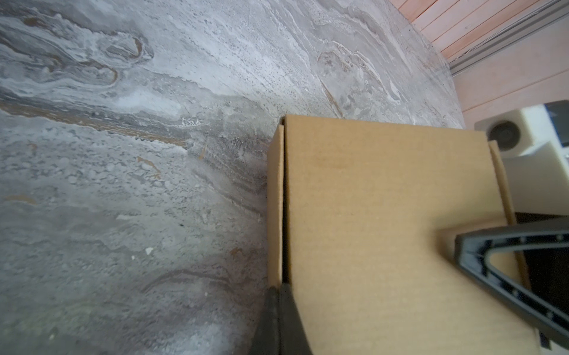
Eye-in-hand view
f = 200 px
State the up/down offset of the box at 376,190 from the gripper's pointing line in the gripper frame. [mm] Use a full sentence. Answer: According to the wrist camera, the box at 376,190 sits relative to the claw's center line at 32 millimetres up.
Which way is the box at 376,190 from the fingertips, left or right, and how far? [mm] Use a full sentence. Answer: The left-right offset of the box at 376,190 with respect to the end effector is 56 millimetres to the right.
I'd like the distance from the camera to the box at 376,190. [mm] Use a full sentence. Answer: Relative to the camera, the box at 376,190 sits at a depth of 115 millimetres.
